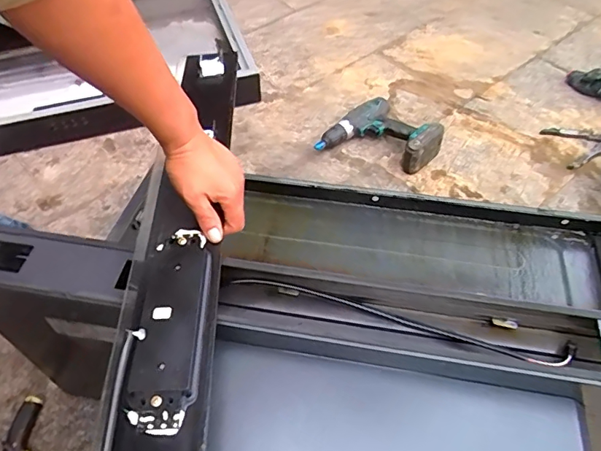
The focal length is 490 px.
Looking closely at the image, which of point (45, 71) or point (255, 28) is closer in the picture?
point (45, 71)

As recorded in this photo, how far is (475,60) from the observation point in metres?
1.447

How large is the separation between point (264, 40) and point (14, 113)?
0.669 metres

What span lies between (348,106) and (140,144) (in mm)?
505

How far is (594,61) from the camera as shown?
1525 millimetres

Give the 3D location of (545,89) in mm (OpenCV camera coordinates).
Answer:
(672, -374, 1375)

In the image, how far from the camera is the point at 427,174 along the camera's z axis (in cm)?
108.4

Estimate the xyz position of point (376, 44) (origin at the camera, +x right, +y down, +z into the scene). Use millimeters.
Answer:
(208, -498, 1353)

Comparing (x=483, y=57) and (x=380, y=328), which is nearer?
(x=380, y=328)

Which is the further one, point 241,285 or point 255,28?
point 255,28

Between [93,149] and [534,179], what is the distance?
98.8 centimetres

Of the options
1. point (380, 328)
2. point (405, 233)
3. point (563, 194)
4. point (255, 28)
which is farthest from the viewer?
point (255, 28)

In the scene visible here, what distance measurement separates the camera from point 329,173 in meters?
1.079

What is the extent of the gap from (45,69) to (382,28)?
913mm

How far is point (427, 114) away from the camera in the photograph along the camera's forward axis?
3.982 ft

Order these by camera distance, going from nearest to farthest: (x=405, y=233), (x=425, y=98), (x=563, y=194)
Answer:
(x=405, y=233) < (x=563, y=194) < (x=425, y=98)

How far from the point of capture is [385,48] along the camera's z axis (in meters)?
1.403

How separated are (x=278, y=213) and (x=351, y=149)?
0.866 feet

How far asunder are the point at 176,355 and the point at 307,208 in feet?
1.989

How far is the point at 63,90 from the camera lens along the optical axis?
114.8 cm

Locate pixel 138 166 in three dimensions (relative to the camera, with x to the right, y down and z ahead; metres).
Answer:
(-0.356, -0.129, 1.062)

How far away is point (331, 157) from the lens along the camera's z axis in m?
1.090

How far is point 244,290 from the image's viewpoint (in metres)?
0.538
